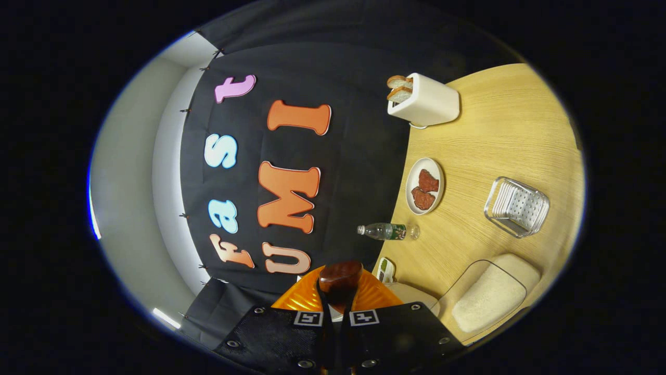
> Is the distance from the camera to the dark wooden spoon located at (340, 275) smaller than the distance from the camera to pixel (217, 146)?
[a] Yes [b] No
a
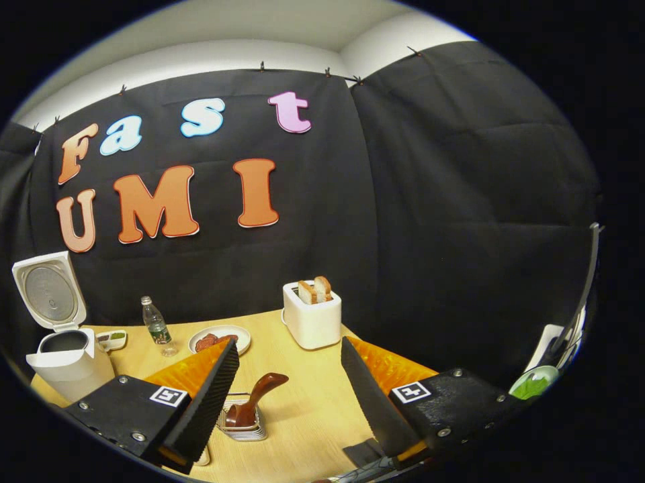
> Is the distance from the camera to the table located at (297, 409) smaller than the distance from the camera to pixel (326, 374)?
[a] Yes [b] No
a
